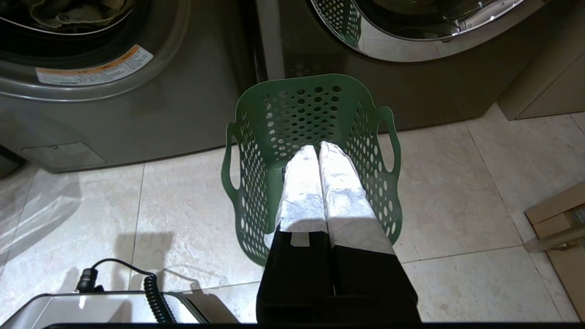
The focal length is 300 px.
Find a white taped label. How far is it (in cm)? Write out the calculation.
Location: (130, 62)
Endpoints: (41, 82), (153, 56)
Span in the image = √((153 − 41)² + (82 − 56)²) = 115 px
True span ≈ 24.5 cm
Distance from the camera = focal length × true span / span in the image = 300 × 24.5 / 115 = 63.9 cm
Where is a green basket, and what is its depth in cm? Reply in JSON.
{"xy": [297, 112], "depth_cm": 70.1}
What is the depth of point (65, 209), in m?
0.823
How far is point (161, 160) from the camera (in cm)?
88.8
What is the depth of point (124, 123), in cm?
72.1
